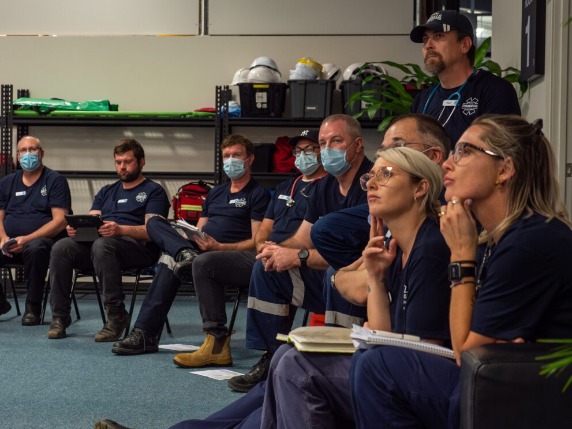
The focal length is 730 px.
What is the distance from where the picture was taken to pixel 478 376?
1.34 m

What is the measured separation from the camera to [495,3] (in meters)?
4.59

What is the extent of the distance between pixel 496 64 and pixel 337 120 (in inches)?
39.0

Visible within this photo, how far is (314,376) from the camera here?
1843mm

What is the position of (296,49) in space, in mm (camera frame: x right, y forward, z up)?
(101, 7229, 1611)

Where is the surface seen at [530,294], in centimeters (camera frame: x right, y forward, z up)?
(48, 145, -16)

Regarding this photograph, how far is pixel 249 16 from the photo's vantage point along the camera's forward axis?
7.30 metres

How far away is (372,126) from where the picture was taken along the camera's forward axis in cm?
683

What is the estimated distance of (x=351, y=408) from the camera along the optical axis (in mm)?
1878

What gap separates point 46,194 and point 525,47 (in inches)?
146

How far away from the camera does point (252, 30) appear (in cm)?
728

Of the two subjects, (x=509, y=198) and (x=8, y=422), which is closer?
(x=509, y=198)

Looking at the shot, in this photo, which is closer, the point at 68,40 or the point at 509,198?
the point at 509,198

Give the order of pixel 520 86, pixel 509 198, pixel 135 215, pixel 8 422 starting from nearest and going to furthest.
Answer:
pixel 509 198 → pixel 8 422 → pixel 520 86 → pixel 135 215

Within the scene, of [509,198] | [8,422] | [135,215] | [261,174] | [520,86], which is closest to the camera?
[509,198]

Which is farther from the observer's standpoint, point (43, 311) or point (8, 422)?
point (43, 311)

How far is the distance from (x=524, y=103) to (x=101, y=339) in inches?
112

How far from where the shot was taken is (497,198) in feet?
5.48

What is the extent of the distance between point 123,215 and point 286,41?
289 cm

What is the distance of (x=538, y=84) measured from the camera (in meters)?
3.60

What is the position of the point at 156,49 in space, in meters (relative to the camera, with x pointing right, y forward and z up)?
(-1.28, 7.26, 1.63)

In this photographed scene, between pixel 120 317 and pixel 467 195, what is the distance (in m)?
3.41

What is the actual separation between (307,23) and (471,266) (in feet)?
19.7
